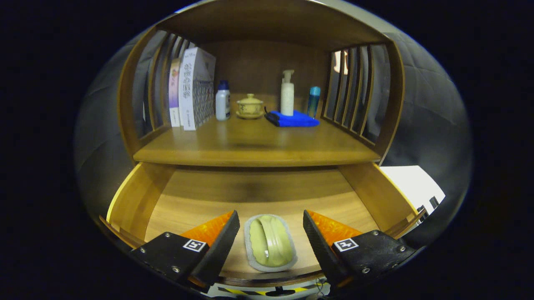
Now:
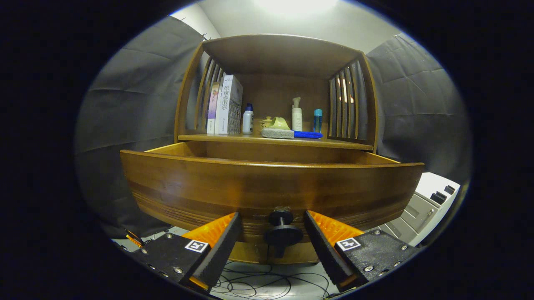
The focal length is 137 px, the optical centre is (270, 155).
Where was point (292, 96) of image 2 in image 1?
[282, 66]
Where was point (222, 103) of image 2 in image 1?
[184, 89]
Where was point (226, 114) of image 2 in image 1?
[190, 104]
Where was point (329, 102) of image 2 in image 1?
[328, 77]
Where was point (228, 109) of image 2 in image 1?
[192, 96]
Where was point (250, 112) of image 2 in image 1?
[225, 92]
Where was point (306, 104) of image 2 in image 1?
[298, 76]
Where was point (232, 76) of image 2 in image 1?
[196, 50]
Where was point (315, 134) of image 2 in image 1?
[311, 121]
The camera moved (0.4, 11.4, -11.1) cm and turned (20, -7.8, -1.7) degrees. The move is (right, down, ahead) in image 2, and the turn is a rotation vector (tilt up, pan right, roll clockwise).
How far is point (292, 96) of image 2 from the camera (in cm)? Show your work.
Match in image 1: (282, 66)
Lens distortion: too large to triangulate
Estimated depth ≈ 60.2 cm
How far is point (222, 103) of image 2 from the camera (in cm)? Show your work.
Match in image 1: (184, 89)
Lens distortion: too large to triangulate
Estimated depth ≈ 40.6 cm
